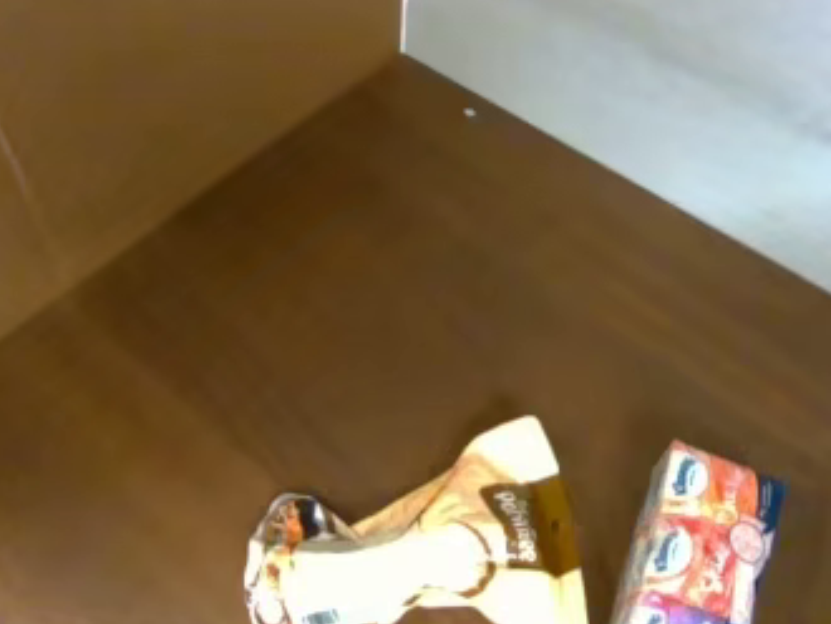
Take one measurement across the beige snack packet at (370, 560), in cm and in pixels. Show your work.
Actual span: about 21.5 cm
Edges: (246, 582), (571, 525)
Span in the image = sqrt((571 - 246)^2 + (582 - 525)^2) = 330 px
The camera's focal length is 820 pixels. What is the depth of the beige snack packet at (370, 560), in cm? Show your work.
Depth = focal length * actual span / span in the image = 820 * 21.5 / 330 = 53.4 cm
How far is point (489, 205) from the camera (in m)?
0.718
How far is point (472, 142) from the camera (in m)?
0.760
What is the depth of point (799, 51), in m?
0.556
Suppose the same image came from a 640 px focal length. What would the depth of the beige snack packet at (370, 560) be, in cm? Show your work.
Depth = focal length * actual span / span in the image = 640 * 21.5 / 330 = 41.7 cm
